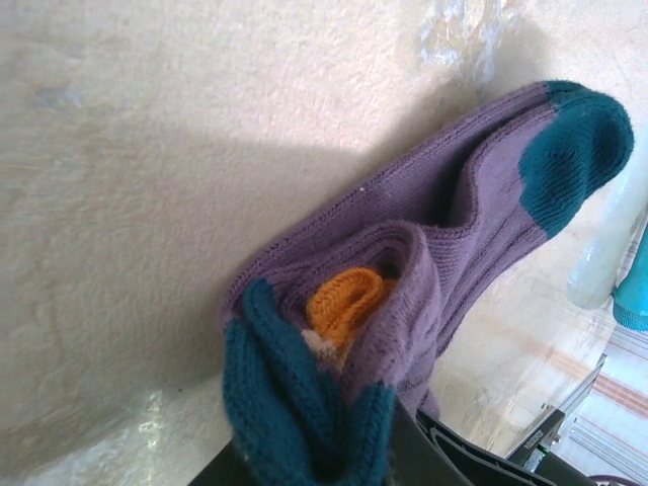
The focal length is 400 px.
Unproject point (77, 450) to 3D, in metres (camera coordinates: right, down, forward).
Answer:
(-0.050, 0.043, 0.080)

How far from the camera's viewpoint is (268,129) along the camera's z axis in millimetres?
81

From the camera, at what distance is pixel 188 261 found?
0.265 feet

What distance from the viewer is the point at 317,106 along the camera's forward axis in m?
0.09

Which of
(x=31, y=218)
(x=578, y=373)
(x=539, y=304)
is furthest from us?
(x=578, y=373)

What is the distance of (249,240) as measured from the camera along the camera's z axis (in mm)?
89

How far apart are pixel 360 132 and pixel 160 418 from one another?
8.3 cm

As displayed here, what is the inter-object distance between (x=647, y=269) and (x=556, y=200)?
37.4 cm

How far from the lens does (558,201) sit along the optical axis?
0.456 ft

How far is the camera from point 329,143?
94mm

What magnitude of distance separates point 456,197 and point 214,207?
0.07 metres

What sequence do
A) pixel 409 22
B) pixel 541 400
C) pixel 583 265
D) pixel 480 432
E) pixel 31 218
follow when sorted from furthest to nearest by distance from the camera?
pixel 541 400
pixel 583 265
pixel 480 432
pixel 409 22
pixel 31 218

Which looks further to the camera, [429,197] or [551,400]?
[551,400]

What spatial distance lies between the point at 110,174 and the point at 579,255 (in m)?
0.32

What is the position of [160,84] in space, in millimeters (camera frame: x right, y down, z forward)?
(-27, -26, 65)

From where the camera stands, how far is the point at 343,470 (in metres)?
0.06

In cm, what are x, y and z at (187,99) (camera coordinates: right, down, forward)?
(-2.3, -2.5, 6.9)

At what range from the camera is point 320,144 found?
0.301 ft

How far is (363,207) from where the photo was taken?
0.334 feet

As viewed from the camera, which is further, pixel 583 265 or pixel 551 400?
pixel 551 400

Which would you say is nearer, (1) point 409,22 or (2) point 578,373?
(1) point 409,22

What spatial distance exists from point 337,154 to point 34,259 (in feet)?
0.21
